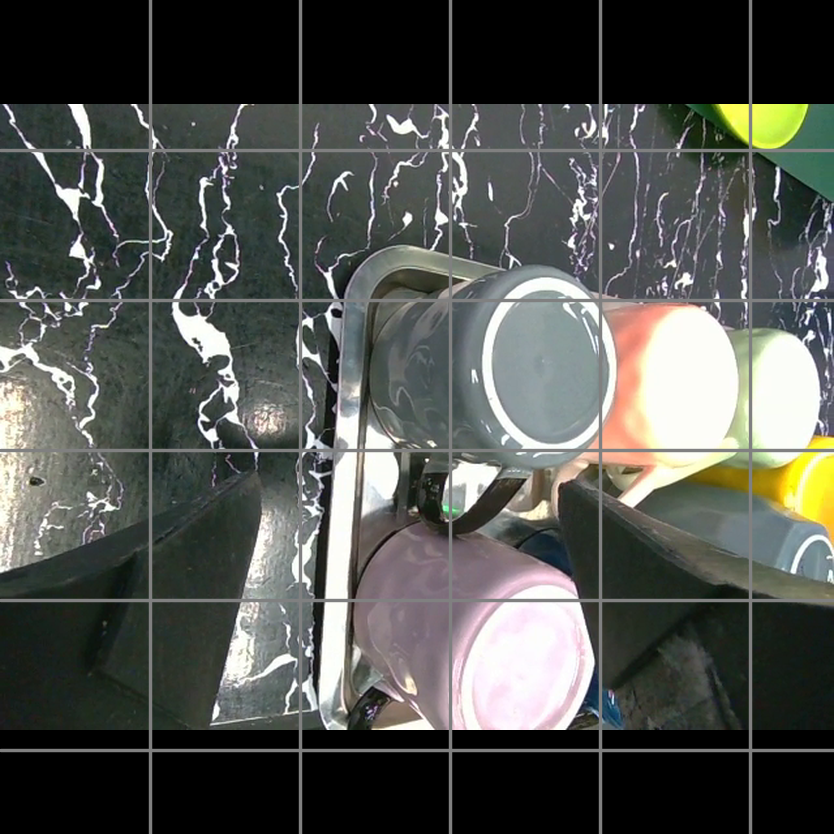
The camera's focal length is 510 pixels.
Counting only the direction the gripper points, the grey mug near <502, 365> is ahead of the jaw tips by 5.9 cm.
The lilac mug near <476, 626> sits 19.3 cm from the camera.
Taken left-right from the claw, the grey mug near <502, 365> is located 3.3 cm to the right.
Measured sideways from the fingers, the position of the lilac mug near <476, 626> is 2.4 cm to the right.
